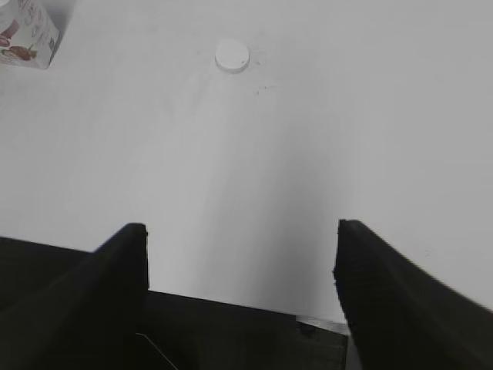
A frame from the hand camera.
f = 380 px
| the white cap near x=232, y=53 offset from the jaw tips along pointing direction | 0.34m |
| the white cap near x=232, y=53 vertical alignment error from the gripper axis, hand camera | 0.02m up |
